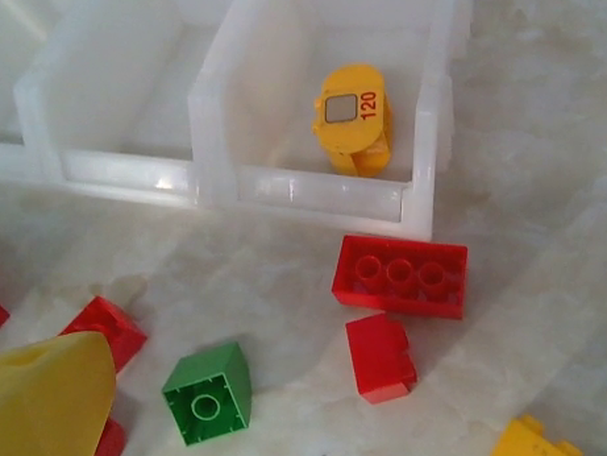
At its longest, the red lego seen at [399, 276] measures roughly 6.3 cm.
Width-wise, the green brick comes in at 3.8 cm.
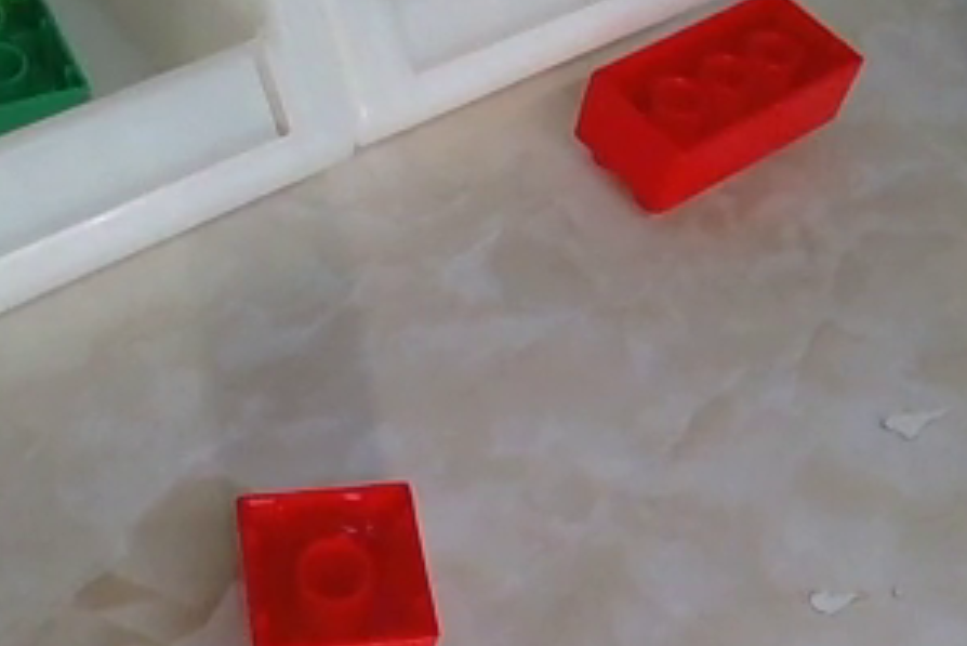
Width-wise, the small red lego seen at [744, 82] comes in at 3.6 cm.
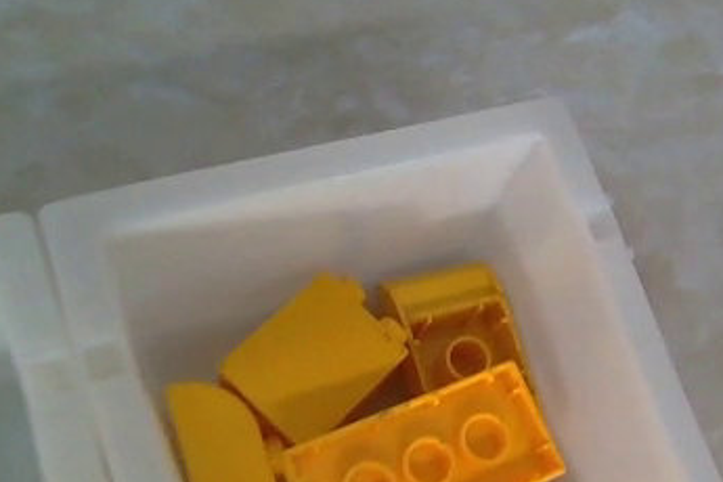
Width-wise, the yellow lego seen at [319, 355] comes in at 3.9 cm.
